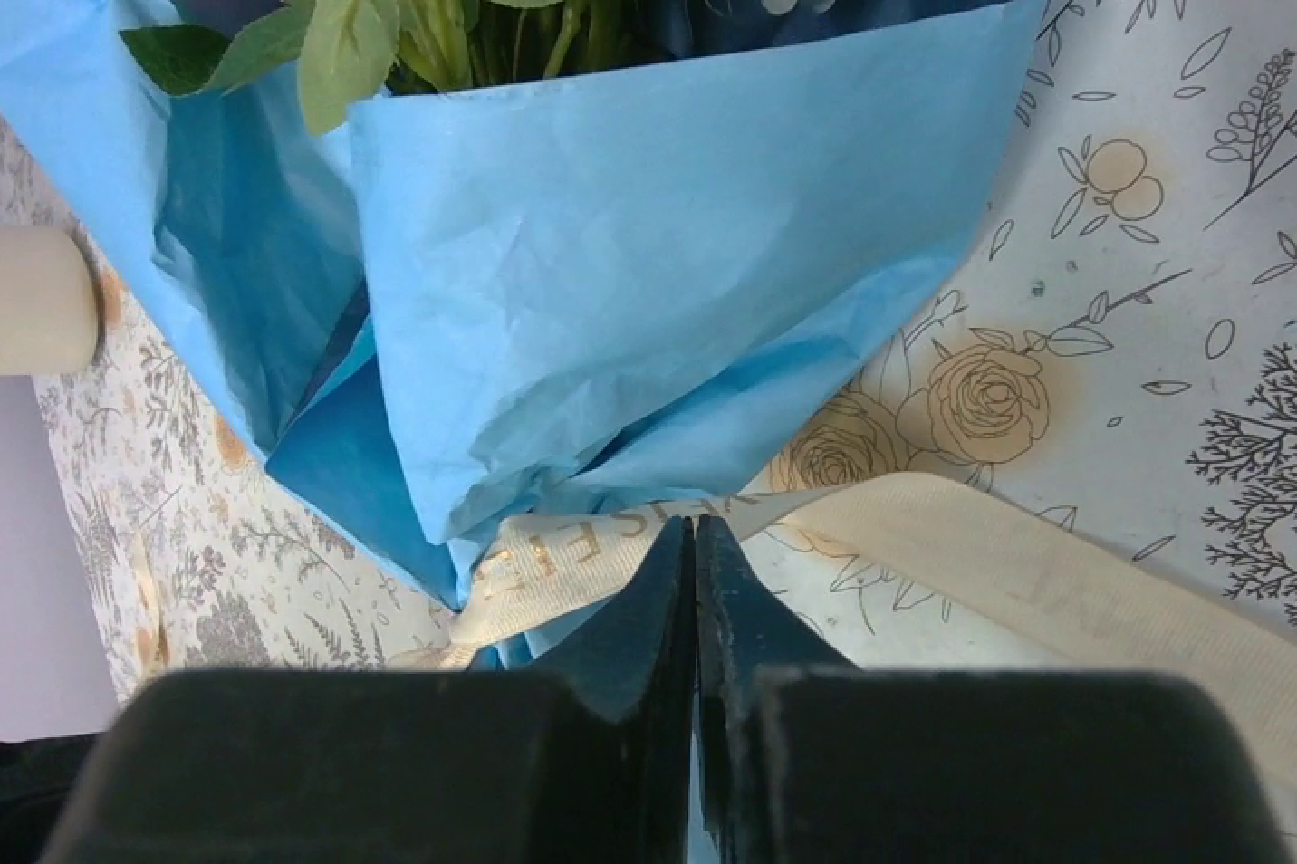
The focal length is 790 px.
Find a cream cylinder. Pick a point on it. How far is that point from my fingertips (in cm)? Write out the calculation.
Where the fingertips would meet: pixel (697, 534), depth ≈ 14.9 cm
Cream cylinder: pixel (13, 325), depth ≈ 48.2 cm
Ahead = object depth - fingertip depth = 48.2 - 14.9 = 33.3 cm
Right of the fingertips ≈ -42.7 cm
Down from the fingertips ≈ -8.9 cm
Total distance = √(ahead² + right² + down²) = √(33.3² + (-42.7)² + (-8.9)²) = 54.9 cm
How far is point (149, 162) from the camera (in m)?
0.16
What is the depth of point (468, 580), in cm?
16.5
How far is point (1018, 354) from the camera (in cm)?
16.4
